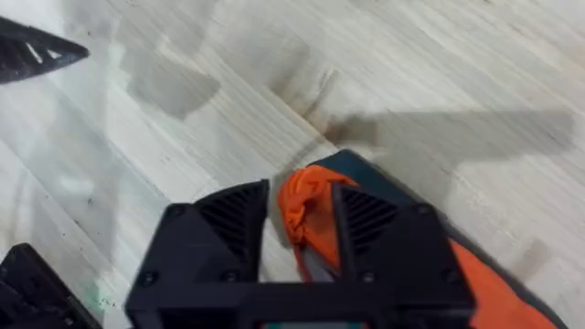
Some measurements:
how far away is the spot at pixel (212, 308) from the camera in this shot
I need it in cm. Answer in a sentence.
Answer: The spot at pixel (212, 308) sits 10 centimetres from the camera.
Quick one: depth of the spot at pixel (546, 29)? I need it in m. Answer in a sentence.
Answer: Looking through the camera, the spot at pixel (546, 29) is about 0.23 metres away.
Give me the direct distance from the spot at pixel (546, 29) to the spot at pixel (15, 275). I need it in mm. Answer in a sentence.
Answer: The spot at pixel (546, 29) and the spot at pixel (15, 275) sit about 512 millimetres from each other.
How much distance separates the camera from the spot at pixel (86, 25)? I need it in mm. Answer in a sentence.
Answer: The spot at pixel (86, 25) is at a depth of 317 millimetres.
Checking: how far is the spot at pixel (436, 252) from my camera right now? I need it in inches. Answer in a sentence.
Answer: Looking through the camera, the spot at pixel (436, 252) is about 5 inches away.
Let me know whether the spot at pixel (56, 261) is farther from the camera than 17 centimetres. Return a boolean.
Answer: true
